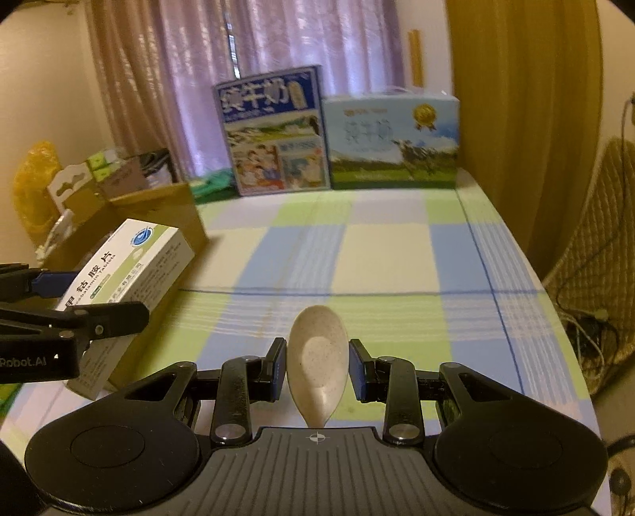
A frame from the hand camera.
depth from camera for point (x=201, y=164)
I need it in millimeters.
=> 1639
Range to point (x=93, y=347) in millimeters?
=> 125
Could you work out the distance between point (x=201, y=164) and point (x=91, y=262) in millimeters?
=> 1696
